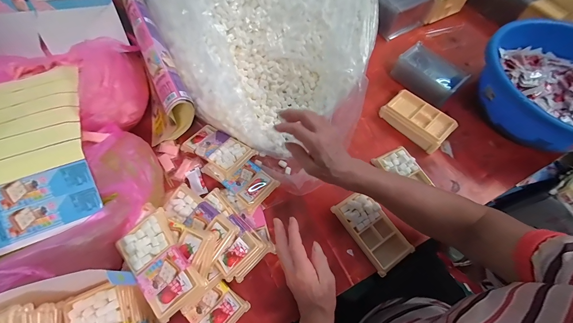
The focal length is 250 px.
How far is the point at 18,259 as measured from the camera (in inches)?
12.46

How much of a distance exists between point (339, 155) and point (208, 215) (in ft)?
0.754

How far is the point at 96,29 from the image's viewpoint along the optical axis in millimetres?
497

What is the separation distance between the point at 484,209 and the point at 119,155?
1.805 feet

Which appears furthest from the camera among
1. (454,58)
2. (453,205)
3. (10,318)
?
(454,58)

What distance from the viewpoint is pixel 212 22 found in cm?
50.5

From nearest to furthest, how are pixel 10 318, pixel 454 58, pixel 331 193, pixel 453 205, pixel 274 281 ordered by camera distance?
pixel 10 318 < pixel 453 205 < pixel 274 281 < pixel 331 193 < pixel 454 58

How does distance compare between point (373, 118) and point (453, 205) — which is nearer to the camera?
point (453, 205)

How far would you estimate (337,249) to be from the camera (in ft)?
1.442

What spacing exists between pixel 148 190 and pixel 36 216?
145 millimetres

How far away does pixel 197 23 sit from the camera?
0.504 m

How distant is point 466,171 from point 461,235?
0.757ft

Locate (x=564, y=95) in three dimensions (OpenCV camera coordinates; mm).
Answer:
(628, -149, 561)

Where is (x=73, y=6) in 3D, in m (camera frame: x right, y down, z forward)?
(-0.403, -0.294, 0.471)

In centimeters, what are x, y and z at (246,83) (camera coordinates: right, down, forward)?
(-8.6, -16.8, 53.7)

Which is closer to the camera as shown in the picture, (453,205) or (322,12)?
(453,205)

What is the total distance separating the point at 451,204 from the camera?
360 millimetres

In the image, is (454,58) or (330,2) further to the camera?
(454,58)

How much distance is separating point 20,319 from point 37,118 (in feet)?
0.996

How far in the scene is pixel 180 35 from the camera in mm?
507

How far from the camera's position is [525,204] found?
26.30 inches

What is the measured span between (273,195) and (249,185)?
0.052 meters

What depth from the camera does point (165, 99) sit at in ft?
1.409
